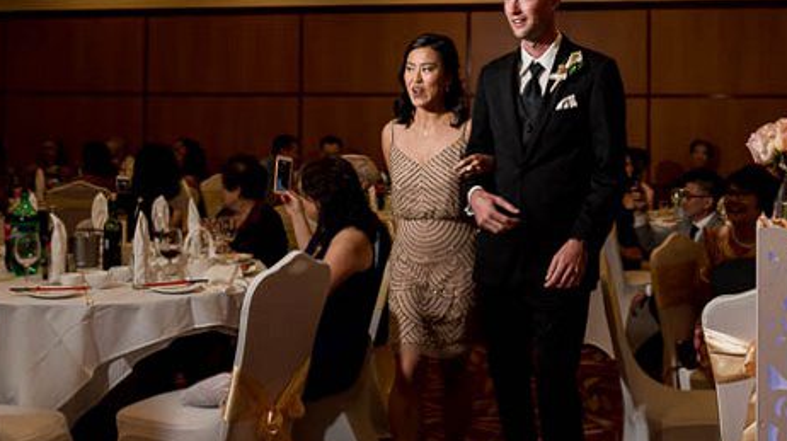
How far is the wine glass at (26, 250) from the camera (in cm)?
401.6
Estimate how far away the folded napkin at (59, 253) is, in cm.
385.3
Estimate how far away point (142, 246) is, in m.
3.822
